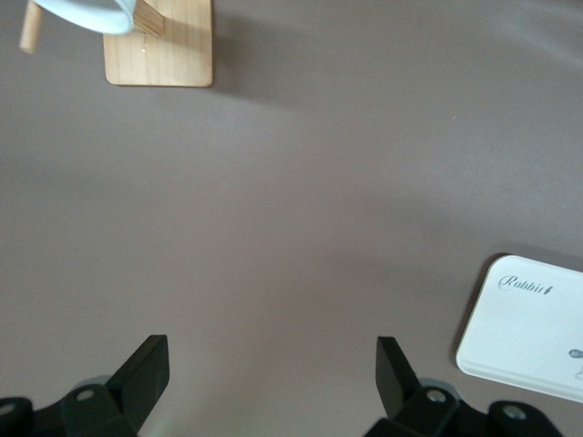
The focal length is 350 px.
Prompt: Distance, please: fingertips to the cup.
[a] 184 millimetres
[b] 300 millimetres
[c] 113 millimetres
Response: b

